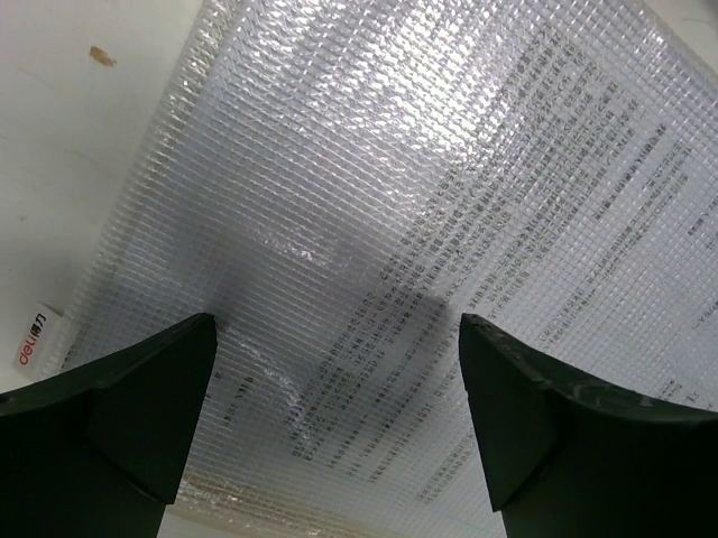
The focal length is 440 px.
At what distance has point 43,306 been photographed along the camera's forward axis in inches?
5.47

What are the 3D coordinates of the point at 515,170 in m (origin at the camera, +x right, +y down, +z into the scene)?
(0.055, -0.034, 0.147)

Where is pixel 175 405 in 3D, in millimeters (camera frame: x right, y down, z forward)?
(-47, 35, 117)

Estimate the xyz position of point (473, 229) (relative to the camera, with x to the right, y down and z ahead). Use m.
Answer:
(0.042, -0.015, 0.152)

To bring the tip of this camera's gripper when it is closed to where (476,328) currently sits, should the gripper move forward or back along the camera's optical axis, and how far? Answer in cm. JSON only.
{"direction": "back", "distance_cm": 2.2}

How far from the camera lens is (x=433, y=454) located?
0.604 feet

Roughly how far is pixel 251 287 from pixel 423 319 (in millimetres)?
62

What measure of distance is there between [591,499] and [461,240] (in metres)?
0.097

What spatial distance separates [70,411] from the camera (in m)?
0.075

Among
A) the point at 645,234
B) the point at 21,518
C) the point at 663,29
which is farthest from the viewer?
the point at 645,234

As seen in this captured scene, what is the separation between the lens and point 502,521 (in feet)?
0.345

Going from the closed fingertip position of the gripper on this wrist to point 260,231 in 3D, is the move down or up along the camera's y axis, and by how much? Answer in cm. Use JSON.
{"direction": "up", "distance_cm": 3.0}

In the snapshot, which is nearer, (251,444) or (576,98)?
(576,98)

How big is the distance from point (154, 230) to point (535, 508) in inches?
4.90

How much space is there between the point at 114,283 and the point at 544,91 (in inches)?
5.92

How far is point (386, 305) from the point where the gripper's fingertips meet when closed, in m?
0.020

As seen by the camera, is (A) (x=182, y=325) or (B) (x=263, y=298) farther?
(B) (x=263, y=298)

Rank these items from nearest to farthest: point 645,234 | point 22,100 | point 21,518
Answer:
point 21,518 → point 22,100 → point 645,234

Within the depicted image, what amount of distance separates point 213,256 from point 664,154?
15.9 centimetres

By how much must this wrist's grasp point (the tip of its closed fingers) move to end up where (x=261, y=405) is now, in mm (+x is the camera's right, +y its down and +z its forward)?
(-28, 32, 14)

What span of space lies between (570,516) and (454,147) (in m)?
0.106

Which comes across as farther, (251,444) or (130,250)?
(251,444)

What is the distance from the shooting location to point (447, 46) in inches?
5.13

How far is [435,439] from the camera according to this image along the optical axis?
18.1 cm

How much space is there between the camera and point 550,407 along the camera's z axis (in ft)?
0.259

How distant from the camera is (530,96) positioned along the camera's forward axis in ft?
0.457

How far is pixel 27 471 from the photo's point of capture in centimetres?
6.5
